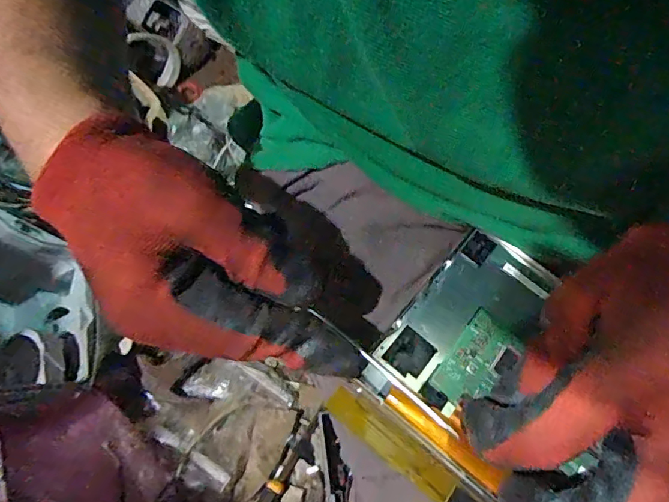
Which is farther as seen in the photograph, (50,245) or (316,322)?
(50,245)

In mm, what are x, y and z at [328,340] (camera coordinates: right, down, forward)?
(-1, 39, 213)

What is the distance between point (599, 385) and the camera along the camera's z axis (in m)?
0.17

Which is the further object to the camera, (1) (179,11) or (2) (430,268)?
(1) (179,11)

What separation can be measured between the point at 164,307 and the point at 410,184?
14.6 centimetres

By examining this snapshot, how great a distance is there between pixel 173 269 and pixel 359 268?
0.10 metres

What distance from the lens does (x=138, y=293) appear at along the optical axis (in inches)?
8.02

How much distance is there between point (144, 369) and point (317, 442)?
262mm

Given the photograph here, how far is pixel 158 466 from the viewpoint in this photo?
2.124 ft

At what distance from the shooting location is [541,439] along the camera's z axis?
0.561ft

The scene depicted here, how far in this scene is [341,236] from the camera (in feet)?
0.93

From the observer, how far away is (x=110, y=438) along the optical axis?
2.074 feet

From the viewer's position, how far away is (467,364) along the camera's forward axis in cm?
23.2

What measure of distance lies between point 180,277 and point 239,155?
2.350 feet

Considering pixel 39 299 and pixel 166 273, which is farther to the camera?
pixel 39 299

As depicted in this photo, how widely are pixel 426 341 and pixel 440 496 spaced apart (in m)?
0.07

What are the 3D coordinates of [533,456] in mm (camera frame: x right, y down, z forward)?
(76, 78, 174)

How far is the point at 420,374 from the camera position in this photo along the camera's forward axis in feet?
0.76

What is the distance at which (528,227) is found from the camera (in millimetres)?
257

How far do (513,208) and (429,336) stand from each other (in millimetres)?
88

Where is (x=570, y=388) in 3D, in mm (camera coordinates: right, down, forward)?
(89, 51, 169)

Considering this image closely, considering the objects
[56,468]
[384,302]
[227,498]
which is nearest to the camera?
[384,302]

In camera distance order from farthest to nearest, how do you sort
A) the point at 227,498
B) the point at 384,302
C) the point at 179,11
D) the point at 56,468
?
1. the point at 179,11
2. the point at 227,498
3. the point at 56,468
4. the point at 384,302
